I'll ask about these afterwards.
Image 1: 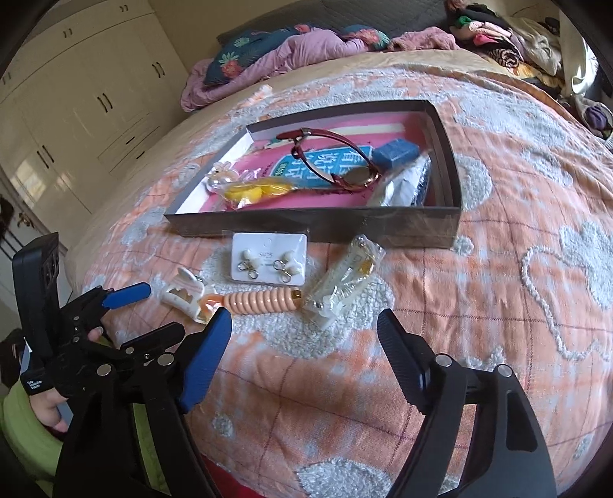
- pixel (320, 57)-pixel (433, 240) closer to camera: pixel (433, 240)
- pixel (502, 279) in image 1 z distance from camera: 117 mm
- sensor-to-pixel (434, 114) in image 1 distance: 214 mm
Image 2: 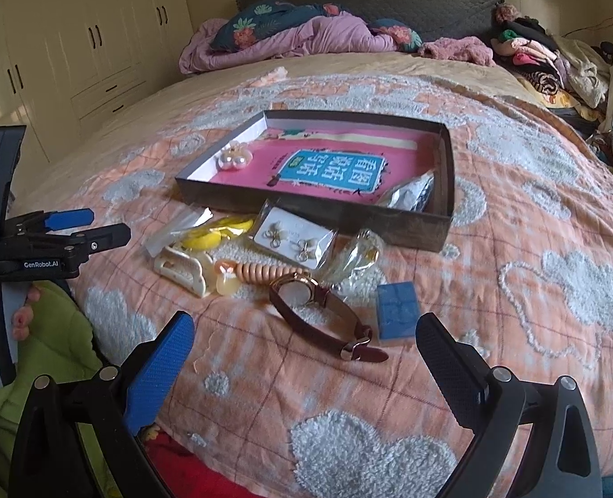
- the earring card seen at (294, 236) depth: 247 mm
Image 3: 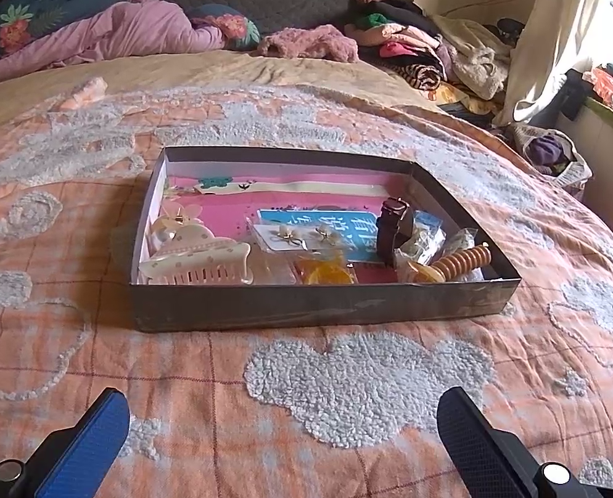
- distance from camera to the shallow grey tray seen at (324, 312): 250 mm
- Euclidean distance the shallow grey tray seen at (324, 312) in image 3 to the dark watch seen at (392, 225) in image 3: 81 mm
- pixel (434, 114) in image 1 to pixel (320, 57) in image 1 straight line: 1301 mm
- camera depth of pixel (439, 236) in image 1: 143 mm
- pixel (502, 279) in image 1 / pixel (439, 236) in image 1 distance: 57 mm
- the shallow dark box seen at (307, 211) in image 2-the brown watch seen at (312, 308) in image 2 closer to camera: the brown watch
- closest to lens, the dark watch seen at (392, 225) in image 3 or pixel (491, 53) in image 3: the dark watch seen at (392, 225) in image 3
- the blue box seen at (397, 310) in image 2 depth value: 177 mm
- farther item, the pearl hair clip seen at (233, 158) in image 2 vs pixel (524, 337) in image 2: the pearl hair clip seen at (233, 158) in image 2
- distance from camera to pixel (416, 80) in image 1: 422 mm
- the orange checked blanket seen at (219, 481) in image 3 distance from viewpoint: 162 mm
